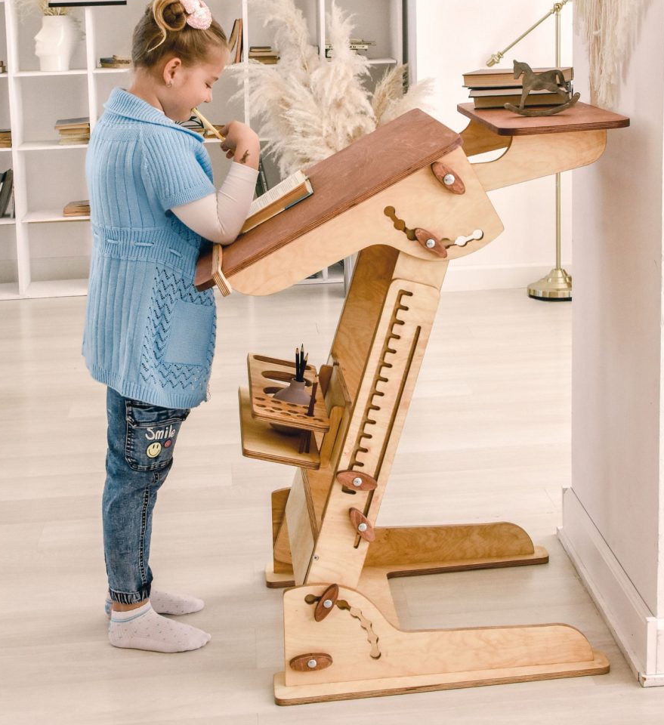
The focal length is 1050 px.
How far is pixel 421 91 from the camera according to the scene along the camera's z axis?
4.68 meters

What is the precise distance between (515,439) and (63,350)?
2.12m

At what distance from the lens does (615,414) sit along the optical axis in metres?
2.20

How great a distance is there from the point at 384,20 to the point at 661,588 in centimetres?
446

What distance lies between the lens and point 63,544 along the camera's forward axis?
271 centimetres

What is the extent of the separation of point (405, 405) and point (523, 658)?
57 centimetres

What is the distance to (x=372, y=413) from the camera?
1944 mm

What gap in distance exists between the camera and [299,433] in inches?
84.4

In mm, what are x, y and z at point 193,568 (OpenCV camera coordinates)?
(-337, 501, 2571)

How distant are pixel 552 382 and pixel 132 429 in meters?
2.17

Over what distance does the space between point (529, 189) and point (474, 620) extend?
3.37 meters

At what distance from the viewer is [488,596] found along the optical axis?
7.86 feet

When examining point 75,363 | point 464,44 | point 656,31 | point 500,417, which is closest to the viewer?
point 656,31

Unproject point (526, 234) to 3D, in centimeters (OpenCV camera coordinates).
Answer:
(99, -65, 534)

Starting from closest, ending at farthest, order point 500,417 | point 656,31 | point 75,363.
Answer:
point 656,31
point 500,417
point 75,363

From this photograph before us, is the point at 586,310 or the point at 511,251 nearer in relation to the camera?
the point at 586,310

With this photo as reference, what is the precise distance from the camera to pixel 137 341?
6.36 feet

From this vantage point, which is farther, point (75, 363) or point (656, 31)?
point (75, 363)

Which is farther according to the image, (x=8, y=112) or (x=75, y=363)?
(x=8, y=112)

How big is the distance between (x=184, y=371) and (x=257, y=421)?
0.75ft

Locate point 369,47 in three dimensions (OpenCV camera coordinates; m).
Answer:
(0.21, -1.72, 5.73)

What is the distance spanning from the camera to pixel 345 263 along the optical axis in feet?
16.8

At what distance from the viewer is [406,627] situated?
7.47 ft
